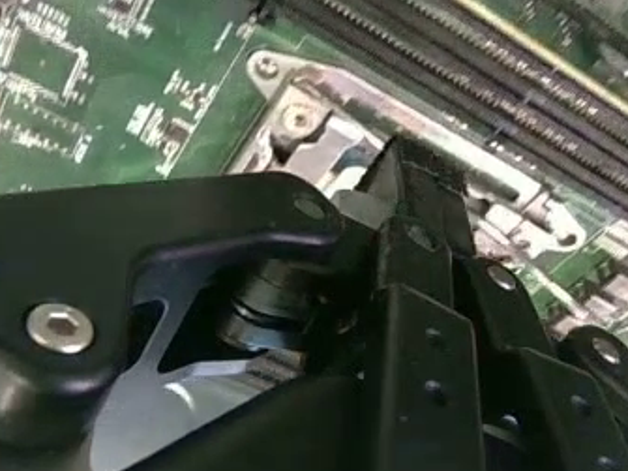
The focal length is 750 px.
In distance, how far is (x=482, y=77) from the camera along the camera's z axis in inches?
6.67

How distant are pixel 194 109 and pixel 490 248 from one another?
3.43 inches

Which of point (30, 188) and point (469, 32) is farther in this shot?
point (30, 188)

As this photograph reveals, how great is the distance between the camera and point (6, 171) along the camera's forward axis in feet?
0.68

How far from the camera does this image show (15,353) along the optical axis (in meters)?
0.07

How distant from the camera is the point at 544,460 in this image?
0.09m

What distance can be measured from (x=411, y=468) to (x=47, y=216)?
0.05 m

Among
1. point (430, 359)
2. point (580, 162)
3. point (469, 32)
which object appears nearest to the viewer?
point (430, 359)

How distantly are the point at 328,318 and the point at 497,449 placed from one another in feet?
0.11

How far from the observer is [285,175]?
0.394 feet

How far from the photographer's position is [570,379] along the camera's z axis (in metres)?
0.10

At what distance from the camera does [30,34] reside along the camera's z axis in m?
0.18

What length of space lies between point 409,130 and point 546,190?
4.1 centimetres

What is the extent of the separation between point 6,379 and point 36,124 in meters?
0.14

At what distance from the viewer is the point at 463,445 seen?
7.8cm

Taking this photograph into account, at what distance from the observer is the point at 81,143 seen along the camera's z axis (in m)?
0.20

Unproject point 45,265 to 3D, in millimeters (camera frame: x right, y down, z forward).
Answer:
(-28, 3, 81)

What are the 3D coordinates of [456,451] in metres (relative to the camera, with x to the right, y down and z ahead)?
(0.015, 0.023, 0.077)

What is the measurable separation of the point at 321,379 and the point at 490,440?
23mm

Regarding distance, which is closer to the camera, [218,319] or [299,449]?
[299,449]

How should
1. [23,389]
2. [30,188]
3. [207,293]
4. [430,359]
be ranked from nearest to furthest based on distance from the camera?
[23,389], [430,359], [207,293], [30,188]

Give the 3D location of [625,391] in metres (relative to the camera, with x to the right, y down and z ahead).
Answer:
(0.047, 0.024, 0.110)
